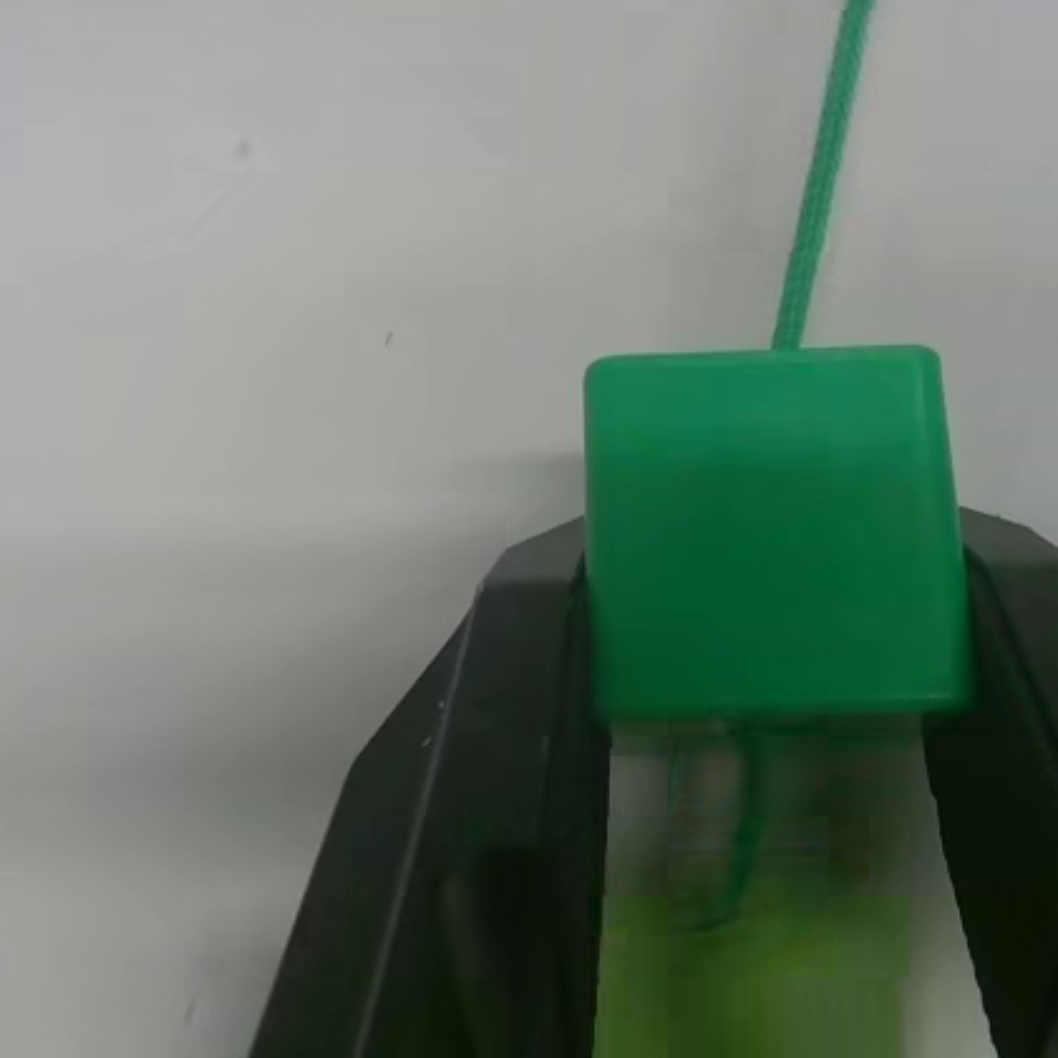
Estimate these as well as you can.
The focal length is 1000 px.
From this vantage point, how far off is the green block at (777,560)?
about 0.072 m
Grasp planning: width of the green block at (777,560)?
about 0.027 m
